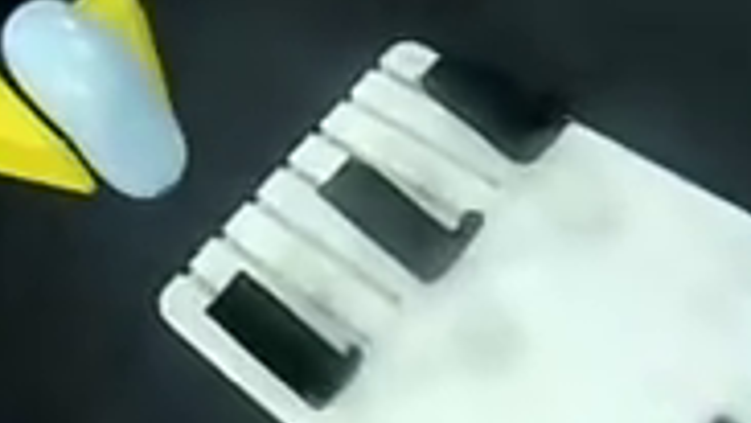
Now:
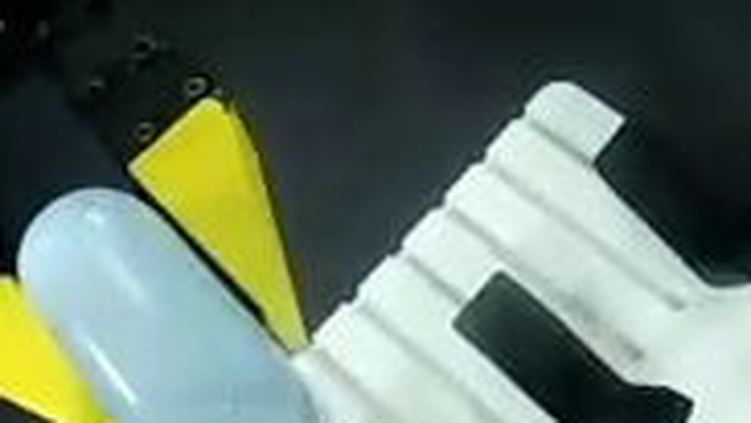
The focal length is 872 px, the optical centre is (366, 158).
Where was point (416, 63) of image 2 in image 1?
[303, 44]
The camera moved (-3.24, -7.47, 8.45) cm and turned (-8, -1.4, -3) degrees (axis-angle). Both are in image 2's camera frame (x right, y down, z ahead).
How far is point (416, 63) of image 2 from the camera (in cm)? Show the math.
Match in image 1: (303, 44)
Lens distortion: small
Corrected for the turn = (303, 44) rotated by (8, 1.4, 3) degrees = (332, -85)
Shift in y = -85 - 63 = -148 px
Pixels from centre = -85 - 158 = -243 px
Depth = (focal length * move down - pixels from centre * move ahead) / shift = (872 * (-7.47) - (-243) * 8.45) / (-148) = (-6513.84 - (-2053.35)) / (-148) = -4460.49 / (-148) = 30.1 cm
